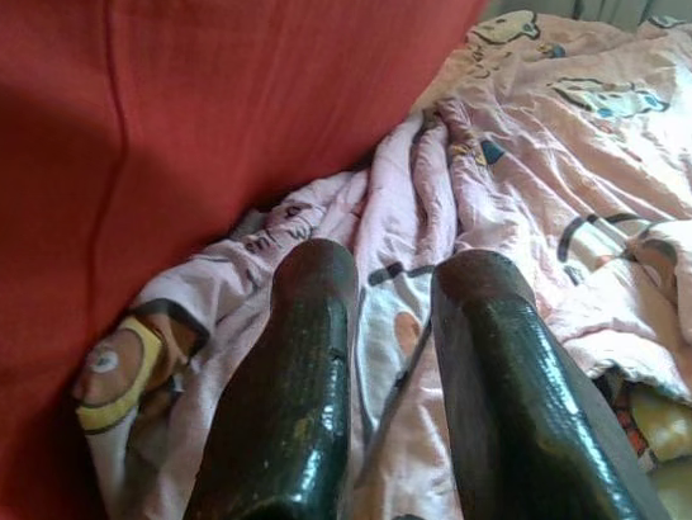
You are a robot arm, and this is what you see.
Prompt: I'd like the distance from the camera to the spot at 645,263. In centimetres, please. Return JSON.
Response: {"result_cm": 45.1}

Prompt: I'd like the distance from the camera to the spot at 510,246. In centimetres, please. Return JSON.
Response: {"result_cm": 47.9}

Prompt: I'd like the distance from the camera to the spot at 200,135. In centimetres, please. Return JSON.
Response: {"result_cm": 22.6}

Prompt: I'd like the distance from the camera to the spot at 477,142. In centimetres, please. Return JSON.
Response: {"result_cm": 66.3}

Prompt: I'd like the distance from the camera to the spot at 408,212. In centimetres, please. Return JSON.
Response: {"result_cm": 46.8}

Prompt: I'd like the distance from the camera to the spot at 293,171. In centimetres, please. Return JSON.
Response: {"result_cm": 44.6}

